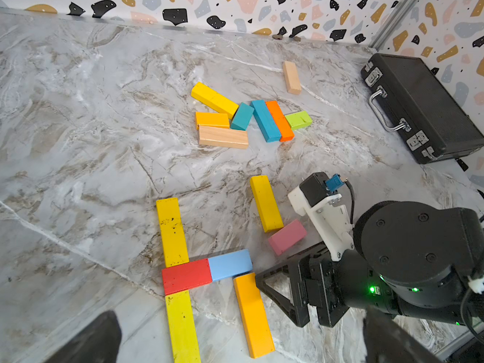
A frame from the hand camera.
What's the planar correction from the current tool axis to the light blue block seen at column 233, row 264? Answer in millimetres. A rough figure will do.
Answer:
left: 9 mm; down: 159 mm
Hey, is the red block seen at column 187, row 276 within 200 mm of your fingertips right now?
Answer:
no
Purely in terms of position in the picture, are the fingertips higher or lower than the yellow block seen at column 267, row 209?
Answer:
lower
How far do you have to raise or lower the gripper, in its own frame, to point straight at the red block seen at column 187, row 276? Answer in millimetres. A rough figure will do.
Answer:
down: 154 mm
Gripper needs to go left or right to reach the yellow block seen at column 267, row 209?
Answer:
right
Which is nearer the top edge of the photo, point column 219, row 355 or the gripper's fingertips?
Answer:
the gripper's fingertips
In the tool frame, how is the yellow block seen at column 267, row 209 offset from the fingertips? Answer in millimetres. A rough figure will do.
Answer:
right: 45 mm; down: 127 mm; forward: 272 mm
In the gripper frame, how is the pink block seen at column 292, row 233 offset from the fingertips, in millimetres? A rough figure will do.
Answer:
right: 82 mm; down: 154 mm; forward: 249 mm
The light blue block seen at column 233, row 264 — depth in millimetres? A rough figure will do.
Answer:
338 mm
